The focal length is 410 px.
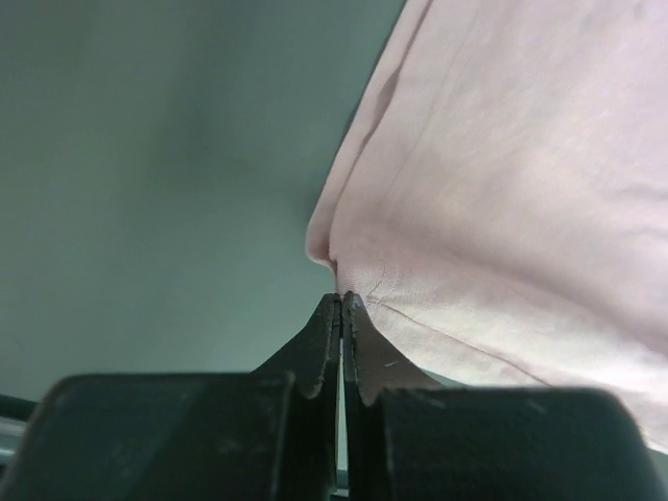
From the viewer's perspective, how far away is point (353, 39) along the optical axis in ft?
0.532

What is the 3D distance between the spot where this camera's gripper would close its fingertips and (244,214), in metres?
0.067

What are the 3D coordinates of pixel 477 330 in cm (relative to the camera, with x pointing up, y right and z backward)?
(-4.3, 7.5, -22.0)

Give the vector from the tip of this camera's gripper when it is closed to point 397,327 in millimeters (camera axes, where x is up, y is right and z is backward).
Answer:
(-20, 29, -63)

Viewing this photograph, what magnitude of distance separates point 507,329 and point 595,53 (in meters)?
0.139

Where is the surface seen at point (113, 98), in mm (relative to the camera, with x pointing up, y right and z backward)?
(60, -88, -158)

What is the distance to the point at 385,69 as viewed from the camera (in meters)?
0.167

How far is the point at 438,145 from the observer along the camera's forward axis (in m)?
0.182

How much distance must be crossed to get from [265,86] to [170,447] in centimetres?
15.7

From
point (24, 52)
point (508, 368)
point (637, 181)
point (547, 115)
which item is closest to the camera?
point (24, 52)

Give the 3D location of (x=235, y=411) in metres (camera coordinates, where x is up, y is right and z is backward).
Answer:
(-0.013, -0.008, -0.033)

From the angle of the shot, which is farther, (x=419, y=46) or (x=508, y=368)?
(x=508, y=368)

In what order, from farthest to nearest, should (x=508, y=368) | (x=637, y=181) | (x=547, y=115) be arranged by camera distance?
(x=508, y=368) > (x=637, y=181) > (x=547, y=115)

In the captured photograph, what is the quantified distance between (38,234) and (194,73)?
9.8cm

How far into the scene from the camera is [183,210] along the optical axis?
0.592ft

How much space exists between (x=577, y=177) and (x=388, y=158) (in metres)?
0.100

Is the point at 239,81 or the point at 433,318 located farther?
the point at 433,318

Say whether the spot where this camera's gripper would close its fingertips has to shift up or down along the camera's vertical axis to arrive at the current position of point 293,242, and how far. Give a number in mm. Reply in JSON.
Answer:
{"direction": "up", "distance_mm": 23}

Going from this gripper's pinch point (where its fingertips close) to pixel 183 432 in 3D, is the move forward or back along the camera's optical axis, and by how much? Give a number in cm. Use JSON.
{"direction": "back", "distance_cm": 11.8}

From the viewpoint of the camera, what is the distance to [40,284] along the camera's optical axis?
0.184 metres

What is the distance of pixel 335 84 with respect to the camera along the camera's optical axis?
0.168 metres

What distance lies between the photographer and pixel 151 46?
0.152 metres

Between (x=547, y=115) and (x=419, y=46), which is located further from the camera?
(x=547, y=115)

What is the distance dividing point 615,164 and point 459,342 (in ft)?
0.396

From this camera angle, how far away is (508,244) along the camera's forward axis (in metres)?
0.210

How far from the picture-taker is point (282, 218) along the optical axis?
0.189m

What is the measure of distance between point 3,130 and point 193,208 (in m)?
0.075
